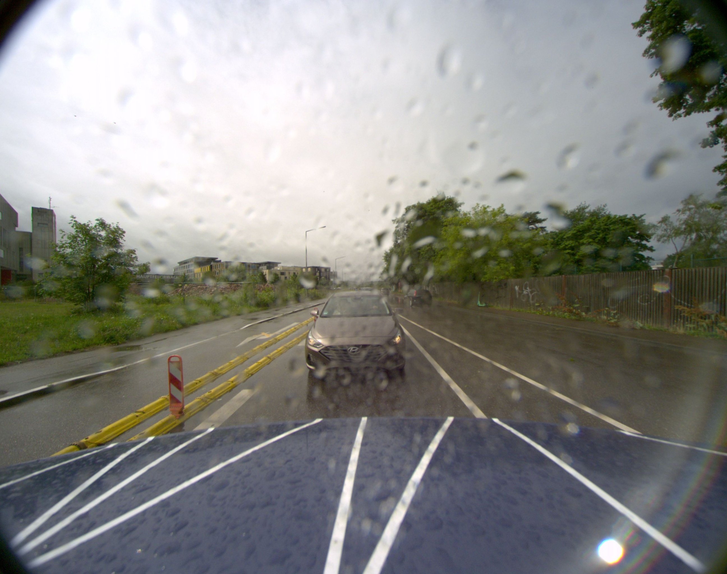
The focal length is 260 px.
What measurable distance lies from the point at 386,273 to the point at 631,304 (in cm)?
6281

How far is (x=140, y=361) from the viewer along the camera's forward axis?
6235 millimetres

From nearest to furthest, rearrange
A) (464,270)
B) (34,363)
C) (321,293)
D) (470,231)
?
(34,363)
(470,231)
(464,270)
(321,293)

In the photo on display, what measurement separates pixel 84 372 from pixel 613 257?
68690 mm

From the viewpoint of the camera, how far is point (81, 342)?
7.17 m

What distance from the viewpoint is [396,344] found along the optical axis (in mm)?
4507

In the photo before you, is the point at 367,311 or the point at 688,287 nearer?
the point at 367,311

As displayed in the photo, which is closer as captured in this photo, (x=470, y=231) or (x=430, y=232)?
(x=470, y=231)

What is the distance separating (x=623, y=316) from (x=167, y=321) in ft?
59.5

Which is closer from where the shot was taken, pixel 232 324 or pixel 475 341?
pixel 475 341

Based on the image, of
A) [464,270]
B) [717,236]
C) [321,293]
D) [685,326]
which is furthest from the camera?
[717,236]

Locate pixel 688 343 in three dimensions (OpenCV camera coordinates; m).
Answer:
(9.26, 1.53, 7.31)

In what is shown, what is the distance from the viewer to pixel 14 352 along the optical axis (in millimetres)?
6157

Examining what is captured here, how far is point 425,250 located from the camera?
2646 centimetres

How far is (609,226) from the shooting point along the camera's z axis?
49067 mm

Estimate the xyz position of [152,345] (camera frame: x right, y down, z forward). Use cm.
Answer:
(-665, 173, 800)

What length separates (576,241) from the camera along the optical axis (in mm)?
52594

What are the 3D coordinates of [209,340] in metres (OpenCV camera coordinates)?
(-5.26, 1.70, 8.63)

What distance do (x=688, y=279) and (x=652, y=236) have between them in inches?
2754

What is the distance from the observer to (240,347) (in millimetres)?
7453

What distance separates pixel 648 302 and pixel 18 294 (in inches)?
2644

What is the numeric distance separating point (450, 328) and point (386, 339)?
679 cm

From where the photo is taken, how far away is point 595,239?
50.8 metres
